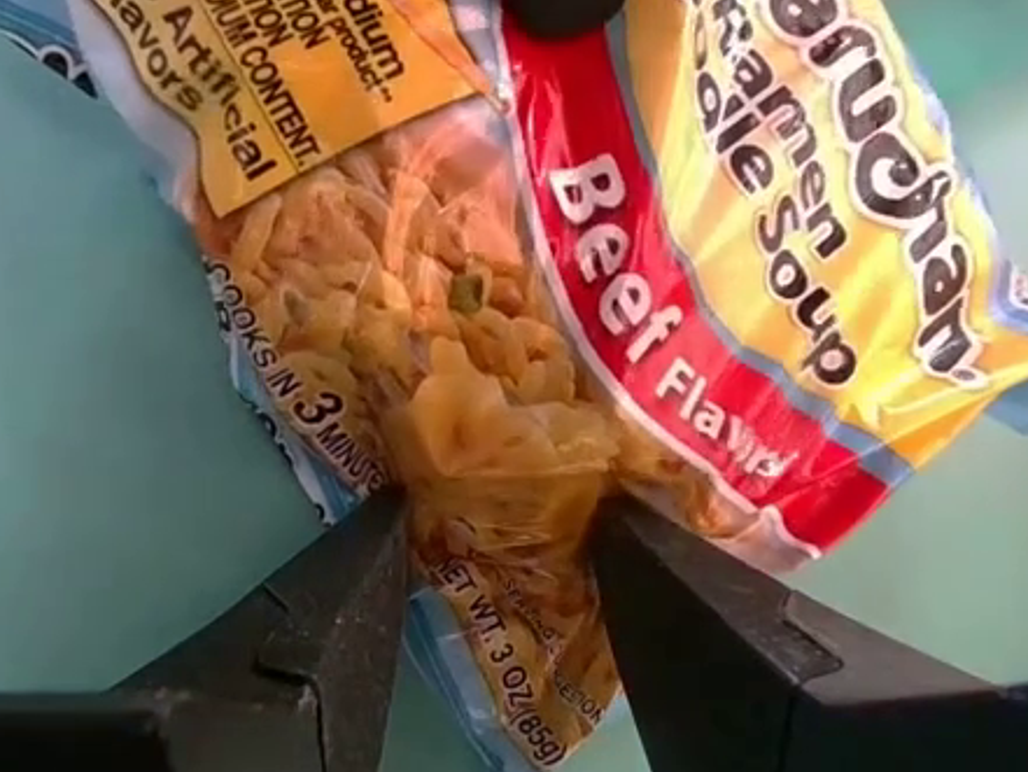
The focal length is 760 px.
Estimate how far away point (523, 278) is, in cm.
9.3
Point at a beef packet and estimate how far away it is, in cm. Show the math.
Location: (611, 267)
Endpoints: (271, 419), (893, 34)
Apparent size = √((893 − 271)² + (419 − 34)²) = 732 px
Real size ≈ 9.6 cm
Distance = focal length × real size / apparent size = 760 × 9.6 / 732 = 10.0 cm
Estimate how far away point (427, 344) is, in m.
0.093
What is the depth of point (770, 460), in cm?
9.9
